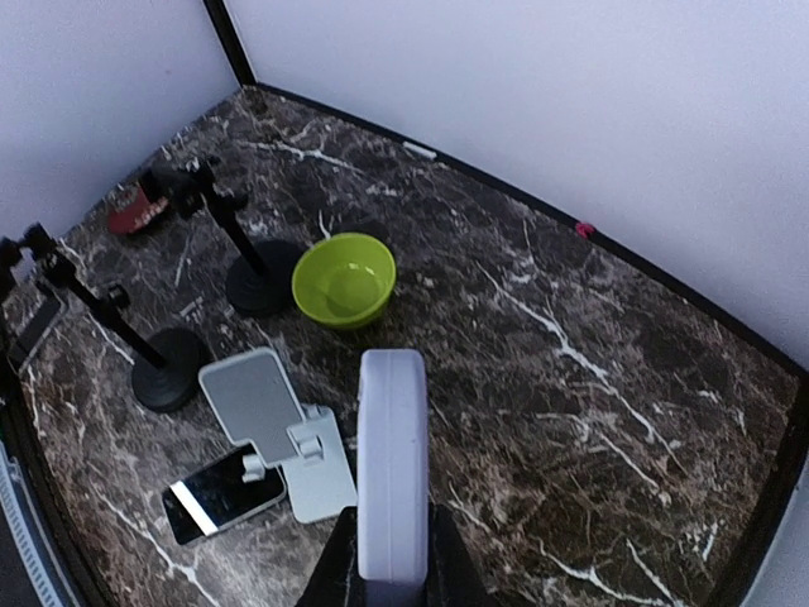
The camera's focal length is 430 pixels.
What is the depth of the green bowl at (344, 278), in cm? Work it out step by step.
Actual span: about 10.9 cm
Opposite edges: (324, 324), (363, 234)
Span in pixels = sqrt((363 - 324)^2 + (324 - 234)^2) = 98 px
Distance from the camera = focal length * actual span / span in pixels = 430 * 10.9 / 98 = 47.8 cm
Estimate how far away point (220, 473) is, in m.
0.407
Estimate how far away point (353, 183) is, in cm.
60.2
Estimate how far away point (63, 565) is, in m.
0.366
